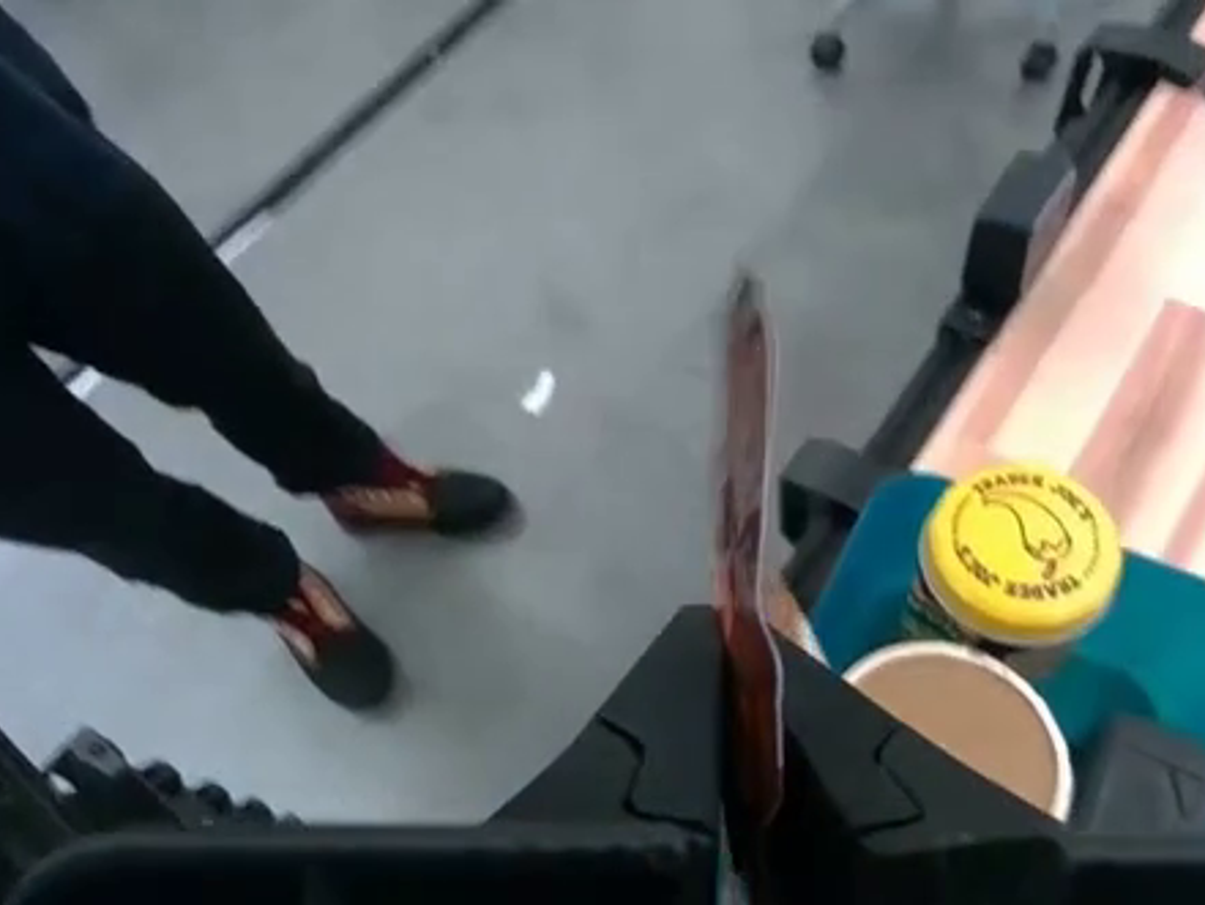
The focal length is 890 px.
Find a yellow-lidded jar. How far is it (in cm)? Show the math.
Location: (1017, 545)
Endpoints: (922, 533), (1113, 598)
Span in the image = sqrt((1113 - 922)^2 + (598 - 533)^2) = 202 px
Real span ≈ 5.0 cm
Distance = focal length * real span / span in the image = 890 * 5.0 / 202 = 22.0 cm
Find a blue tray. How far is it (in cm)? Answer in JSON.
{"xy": [1176, 660], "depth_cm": 27.7}
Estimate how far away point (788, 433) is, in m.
1.371
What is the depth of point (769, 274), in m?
1.527
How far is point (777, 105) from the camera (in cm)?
172.5
